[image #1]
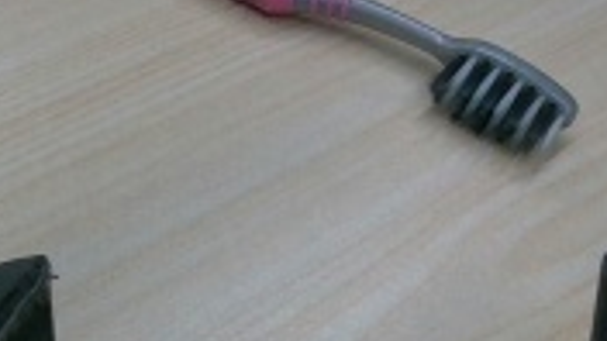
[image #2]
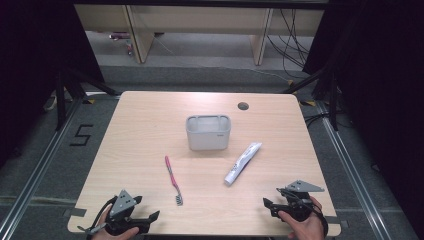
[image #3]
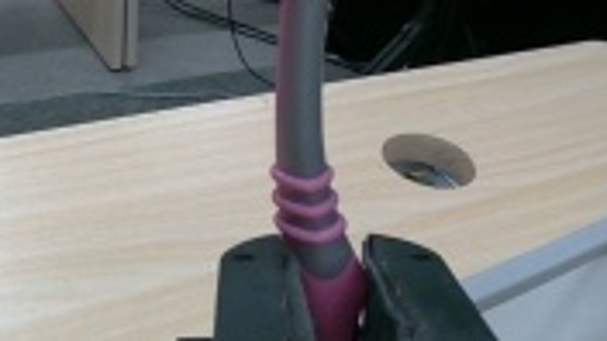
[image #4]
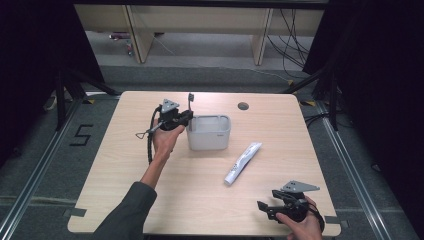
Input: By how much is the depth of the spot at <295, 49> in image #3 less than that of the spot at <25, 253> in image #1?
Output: 4.6 cm
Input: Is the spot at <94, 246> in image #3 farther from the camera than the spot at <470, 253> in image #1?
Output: yes
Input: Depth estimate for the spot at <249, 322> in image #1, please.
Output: about 13.6 cm
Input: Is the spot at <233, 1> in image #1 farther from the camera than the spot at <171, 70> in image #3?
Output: no
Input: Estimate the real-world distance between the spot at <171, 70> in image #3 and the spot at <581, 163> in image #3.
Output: about 144.4 cm
